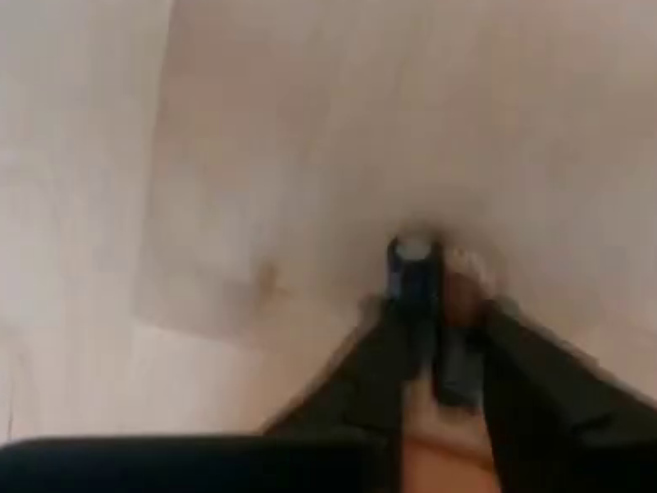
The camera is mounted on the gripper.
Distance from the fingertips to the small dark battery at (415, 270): seventeen millimetres.
